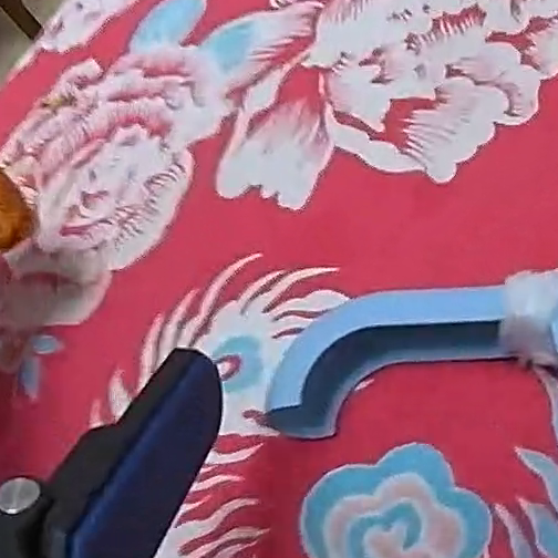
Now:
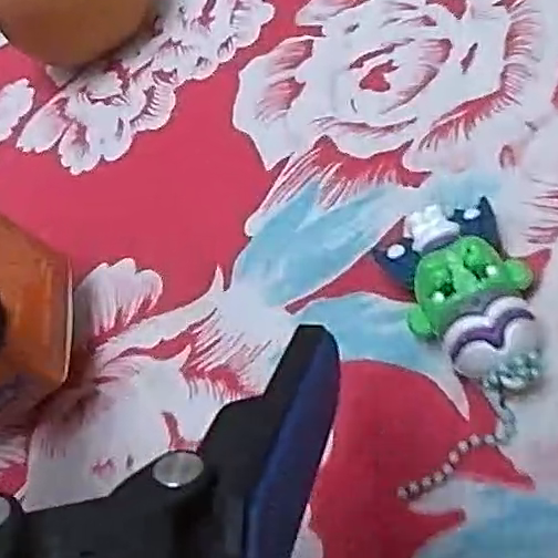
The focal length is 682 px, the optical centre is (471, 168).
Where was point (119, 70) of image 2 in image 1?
out of view
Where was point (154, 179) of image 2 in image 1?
out of view
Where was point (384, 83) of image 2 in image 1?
out of view
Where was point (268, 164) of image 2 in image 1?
out of view
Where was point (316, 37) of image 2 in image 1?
out of view
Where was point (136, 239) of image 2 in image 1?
out of view
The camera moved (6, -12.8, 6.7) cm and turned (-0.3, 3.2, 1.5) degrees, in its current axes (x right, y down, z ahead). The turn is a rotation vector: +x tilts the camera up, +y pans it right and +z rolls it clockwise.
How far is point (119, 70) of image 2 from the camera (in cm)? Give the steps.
Same point in image 1: out of view, so can't triangulate
Depth by eye ≈ 24.5 cm
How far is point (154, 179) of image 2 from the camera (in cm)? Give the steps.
Same point in image 1: out of view, so can't triangulate
Depth by eye ≈ 20.5 cm
